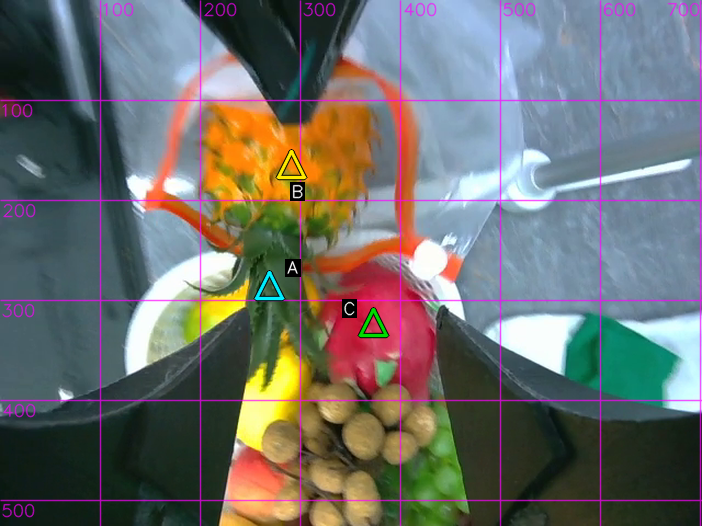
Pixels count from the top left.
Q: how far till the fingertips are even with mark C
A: 86 mm
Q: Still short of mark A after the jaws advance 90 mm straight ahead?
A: No
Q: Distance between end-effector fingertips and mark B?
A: 96 mm
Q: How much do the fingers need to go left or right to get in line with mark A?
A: Left 42 mm
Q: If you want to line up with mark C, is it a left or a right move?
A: Right
